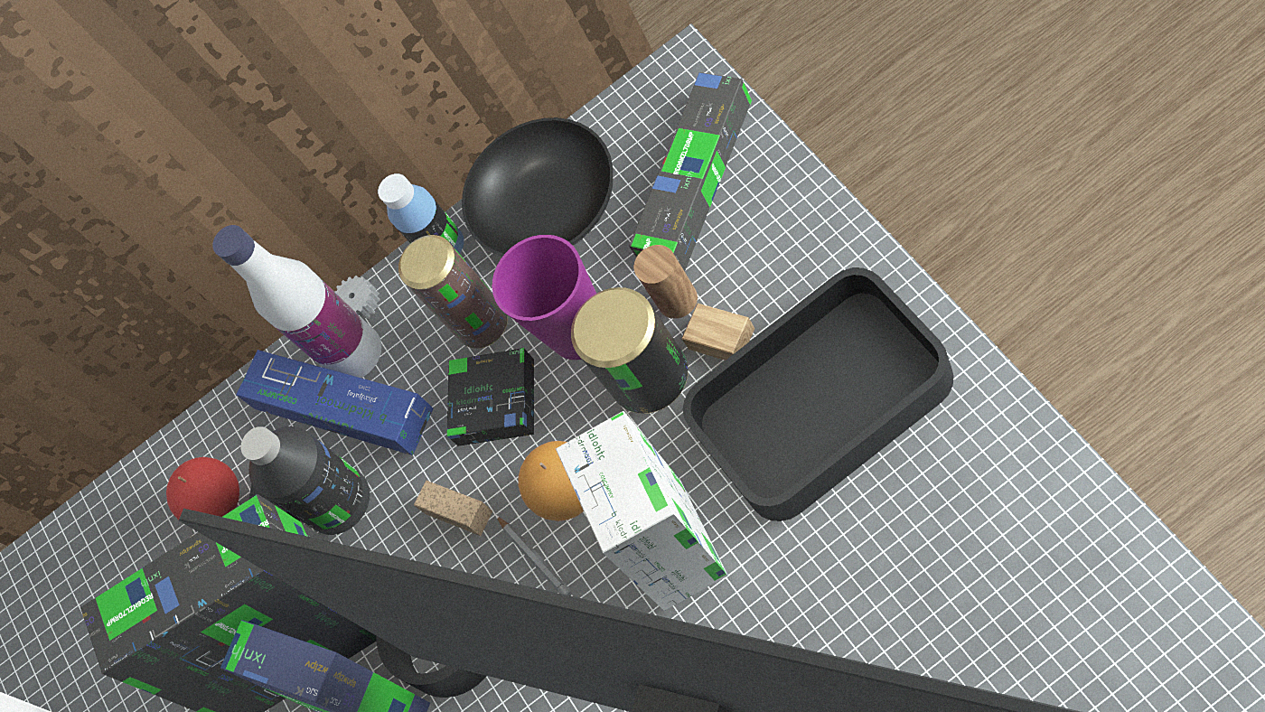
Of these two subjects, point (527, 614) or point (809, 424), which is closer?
point (527, 614)

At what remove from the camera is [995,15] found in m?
2.375

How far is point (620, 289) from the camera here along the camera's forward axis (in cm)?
135.6

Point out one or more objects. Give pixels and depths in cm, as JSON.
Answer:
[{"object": "can", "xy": [630, 350], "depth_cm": 132.8}]

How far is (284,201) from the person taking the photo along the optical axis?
1.852 m

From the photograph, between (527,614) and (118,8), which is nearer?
(527,614)

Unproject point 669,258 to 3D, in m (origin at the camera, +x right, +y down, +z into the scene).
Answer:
(0.033, -0.085, 1.398)

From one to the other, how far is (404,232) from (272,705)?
445 mm

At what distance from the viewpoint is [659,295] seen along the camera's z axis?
4.643 feet

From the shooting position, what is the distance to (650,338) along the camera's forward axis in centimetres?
133.1

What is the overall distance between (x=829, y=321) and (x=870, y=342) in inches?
1.69

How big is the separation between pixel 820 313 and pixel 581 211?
26.9 cm

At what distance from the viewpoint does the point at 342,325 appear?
1471 millimetres

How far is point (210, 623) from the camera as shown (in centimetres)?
125.9

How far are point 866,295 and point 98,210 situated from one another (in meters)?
0.839

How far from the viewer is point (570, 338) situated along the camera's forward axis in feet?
4.653

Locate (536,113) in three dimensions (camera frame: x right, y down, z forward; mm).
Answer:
(-119, -299, 1983)
